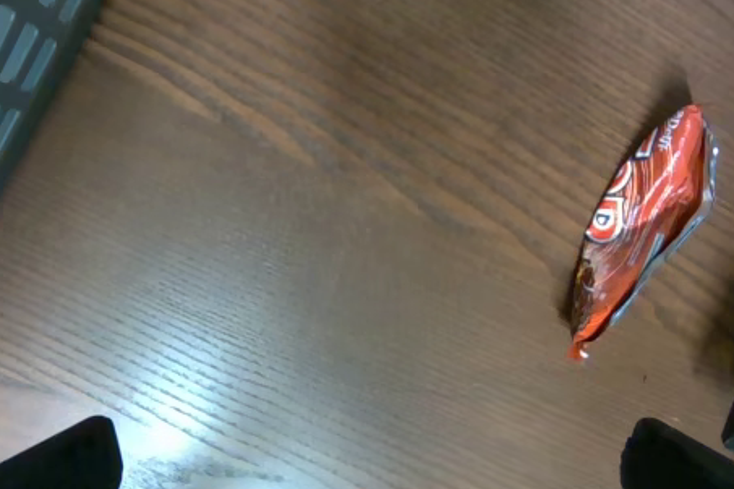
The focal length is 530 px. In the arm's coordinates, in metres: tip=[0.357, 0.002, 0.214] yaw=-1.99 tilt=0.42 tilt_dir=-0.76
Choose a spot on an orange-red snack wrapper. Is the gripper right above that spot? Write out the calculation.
Orange-red snack wrapper: pixel (655, 203)
Going straight down, the gripper lands at: (311, 293)
Error right in the image ≈ 0.203 m
Error up in the image ≈ 0.058 m
Image right, in the arm's axes = (cos(yaw), sin(yaw)) = (cos(-1.99), sin(-1.99)) = (-0.407, -0.913)
Image up, in the arm's axes = (-sin(yaw), cos(yaw)) = (0.913, -0.407)
Move = error right × image right + error up × image up = 0.203 × (-0.407, -0.913) + 0.058 × (0.913, -0.407) = (-0.030, -0.209) m
Goal = tip + move = (0.357, 0.002) + (-0.030, -0.209) = (0.327, -0.207) m
Length of the move = √((-0.030)² + (-0.209)²) = 0.211 m
Lined up (within 0.02 m)? 0.211 ≥ 0.02, so no
